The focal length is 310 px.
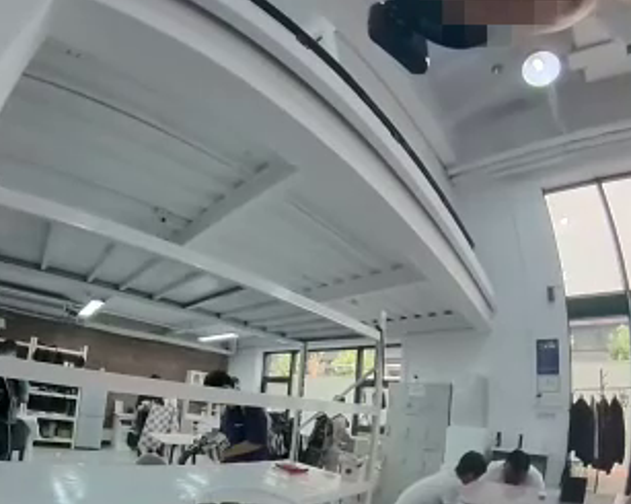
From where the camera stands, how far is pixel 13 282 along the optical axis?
117.11 inches

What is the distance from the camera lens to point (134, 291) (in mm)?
1279

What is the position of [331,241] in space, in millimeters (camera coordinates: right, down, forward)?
(152, -96, 3050)

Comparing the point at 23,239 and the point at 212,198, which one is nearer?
the point at 23,239

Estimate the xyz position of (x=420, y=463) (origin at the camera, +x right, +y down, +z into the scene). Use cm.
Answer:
(161.4, 270.0, 367.1)

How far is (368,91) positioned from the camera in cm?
379.5

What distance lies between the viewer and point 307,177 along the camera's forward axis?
6.077 ft

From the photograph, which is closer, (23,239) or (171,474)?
(23,239)

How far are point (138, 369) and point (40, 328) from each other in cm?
178.7

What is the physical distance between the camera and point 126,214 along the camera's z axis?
244.0 cm

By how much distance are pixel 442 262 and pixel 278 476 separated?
2.158m

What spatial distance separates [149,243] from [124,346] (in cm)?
440.9

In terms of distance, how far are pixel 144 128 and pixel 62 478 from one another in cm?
190.4

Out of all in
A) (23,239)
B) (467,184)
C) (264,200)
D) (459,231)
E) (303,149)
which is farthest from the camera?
(467,184)

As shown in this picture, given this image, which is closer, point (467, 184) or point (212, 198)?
point (212, 198)

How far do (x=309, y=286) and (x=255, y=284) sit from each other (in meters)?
2.925

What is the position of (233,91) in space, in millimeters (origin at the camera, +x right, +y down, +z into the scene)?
(-307, -699, 1321)

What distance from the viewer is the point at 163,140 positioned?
72.01 inches

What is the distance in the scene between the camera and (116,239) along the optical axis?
0.767 meters

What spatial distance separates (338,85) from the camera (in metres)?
1.723

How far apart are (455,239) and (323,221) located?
120.5cm

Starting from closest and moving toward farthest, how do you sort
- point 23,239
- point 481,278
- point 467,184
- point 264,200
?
point 23,239 → point 264,200 → point 481,278 → point 467,184

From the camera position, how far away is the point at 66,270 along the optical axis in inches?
40.66
